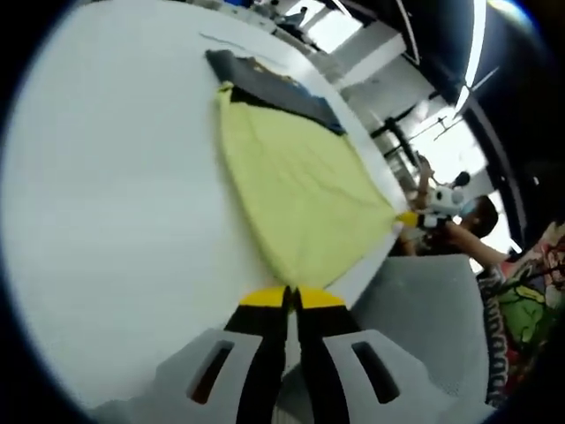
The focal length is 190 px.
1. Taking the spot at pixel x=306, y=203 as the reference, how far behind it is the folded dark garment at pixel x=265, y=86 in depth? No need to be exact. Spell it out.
seventy-one millimetres
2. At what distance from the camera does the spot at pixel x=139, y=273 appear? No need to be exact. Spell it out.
seventy-eight millimetres
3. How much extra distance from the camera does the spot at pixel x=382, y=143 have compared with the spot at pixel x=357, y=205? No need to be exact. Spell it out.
one thousand six hundred sixty-eight millimetres
